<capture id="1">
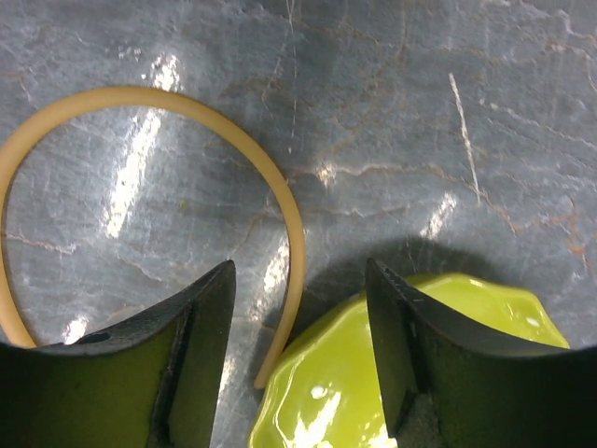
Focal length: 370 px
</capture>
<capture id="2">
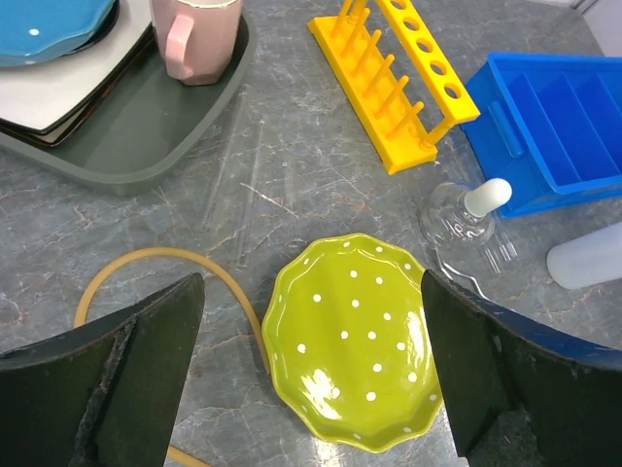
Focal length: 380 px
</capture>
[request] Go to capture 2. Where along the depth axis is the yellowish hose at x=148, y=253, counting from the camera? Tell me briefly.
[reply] That's 338 mm.
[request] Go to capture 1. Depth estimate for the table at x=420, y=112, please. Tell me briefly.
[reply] 166 mm or so.
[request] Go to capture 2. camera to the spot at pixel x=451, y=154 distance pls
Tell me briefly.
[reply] Depth: 505 mm.
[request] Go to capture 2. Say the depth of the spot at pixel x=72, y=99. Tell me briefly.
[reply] Maybe 330 mm.
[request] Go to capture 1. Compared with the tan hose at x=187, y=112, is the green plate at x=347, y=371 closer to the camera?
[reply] No
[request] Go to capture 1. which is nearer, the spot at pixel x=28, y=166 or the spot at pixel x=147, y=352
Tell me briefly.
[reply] The nearer one is the spot at pixel x=147, y=352.
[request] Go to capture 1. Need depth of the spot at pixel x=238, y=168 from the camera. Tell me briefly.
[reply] About 161 mm.
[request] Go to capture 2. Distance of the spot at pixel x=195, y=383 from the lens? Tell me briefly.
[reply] Roughly 314 mm from the viewpoint.
